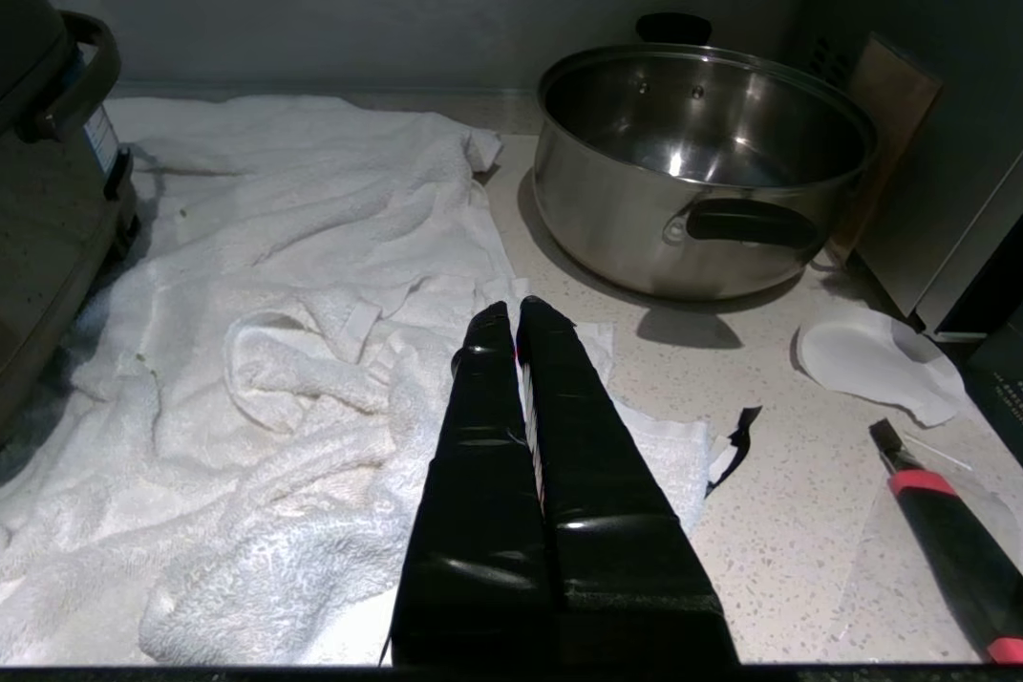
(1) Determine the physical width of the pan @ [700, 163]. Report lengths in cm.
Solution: ~20.5 centimeters
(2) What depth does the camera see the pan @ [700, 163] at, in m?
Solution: ~0.530 meters
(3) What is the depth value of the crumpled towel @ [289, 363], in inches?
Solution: ~14.8 inches
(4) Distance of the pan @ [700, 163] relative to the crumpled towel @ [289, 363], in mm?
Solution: ~382 millimeters
